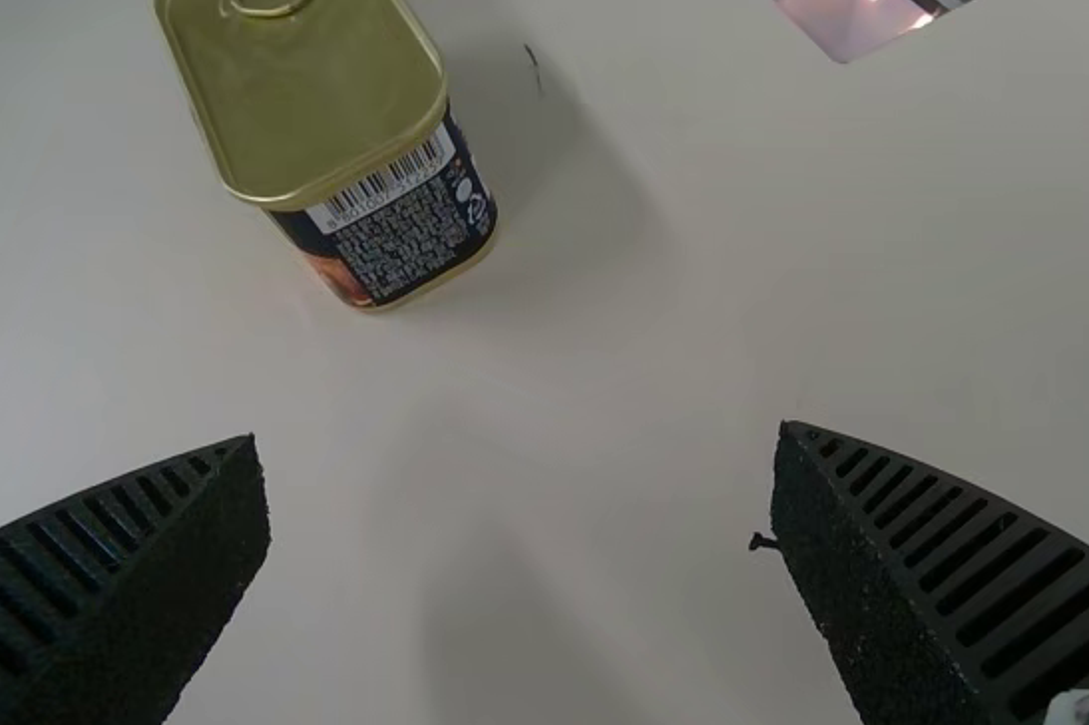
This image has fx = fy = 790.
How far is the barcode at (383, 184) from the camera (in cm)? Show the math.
Actual size ≈ 3.6 cm
Edge pixels: (318, 226), (451, 142)
Size in pixels = √((451 - 318)² + (226 - 142)²) = 157 px
Depth = focal length · actual size / size in pixels = 790 · 3.6 / 157 = 18.1 cm
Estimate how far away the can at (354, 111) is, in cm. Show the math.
Actual size ≈ 5.5 cm
Edge pixels: (215, 165), (444, 78)
Size in pixels = √((444 - 215)² + (165 - 78)²) = 245 px
Depth = focal length · actual size / size in pixels = 790 · 5.5 / 245 = 17.7 cm
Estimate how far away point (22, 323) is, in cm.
23.9
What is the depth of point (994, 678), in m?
0.070
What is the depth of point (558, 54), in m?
0.238
